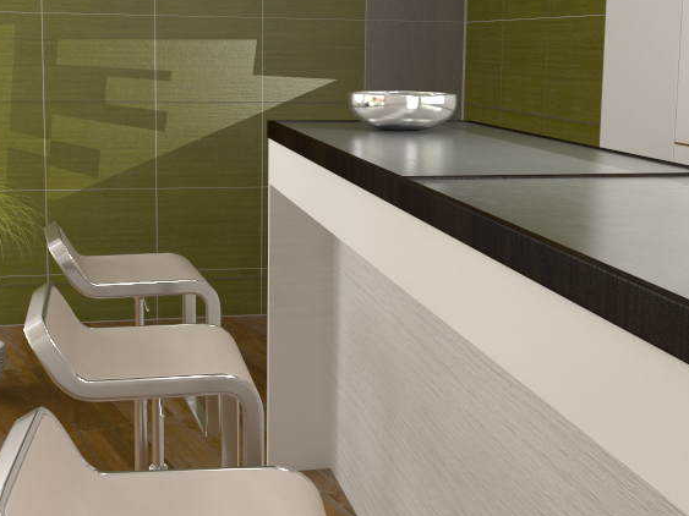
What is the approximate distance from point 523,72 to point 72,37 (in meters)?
2.11

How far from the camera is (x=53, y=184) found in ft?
17.1

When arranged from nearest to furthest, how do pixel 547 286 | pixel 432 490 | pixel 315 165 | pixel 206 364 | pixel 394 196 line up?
pixel 547 286 < pixel 394 196 < pixel 206 364 < pixel 432 490 < pixel 315 165

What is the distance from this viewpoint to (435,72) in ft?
18.1

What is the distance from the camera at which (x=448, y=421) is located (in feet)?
7.75

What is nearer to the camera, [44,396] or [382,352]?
[382,352]

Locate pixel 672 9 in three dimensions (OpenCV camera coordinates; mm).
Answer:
(1088, -826, 3549)

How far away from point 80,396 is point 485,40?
3670 millimetres

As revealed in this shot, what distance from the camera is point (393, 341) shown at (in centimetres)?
278

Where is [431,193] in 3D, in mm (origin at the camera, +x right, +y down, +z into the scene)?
(139, -103, 1733)

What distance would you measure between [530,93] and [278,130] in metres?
1.91

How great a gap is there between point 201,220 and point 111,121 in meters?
0.65

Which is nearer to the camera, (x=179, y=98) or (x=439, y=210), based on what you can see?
(x=439, y=210)

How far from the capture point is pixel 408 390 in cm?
266

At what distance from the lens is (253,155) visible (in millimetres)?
5395

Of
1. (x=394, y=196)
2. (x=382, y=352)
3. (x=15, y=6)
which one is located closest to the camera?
(x=394, y=196)

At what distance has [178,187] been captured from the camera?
210 inches

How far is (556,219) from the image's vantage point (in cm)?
151

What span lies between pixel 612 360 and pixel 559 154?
1.34 metres

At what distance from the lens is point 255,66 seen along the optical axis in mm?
5309

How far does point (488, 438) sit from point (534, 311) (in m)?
0.82

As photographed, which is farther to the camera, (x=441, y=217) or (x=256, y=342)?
(x=256, y=342)

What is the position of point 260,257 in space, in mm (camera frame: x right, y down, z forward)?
(-427, -5, 5499)
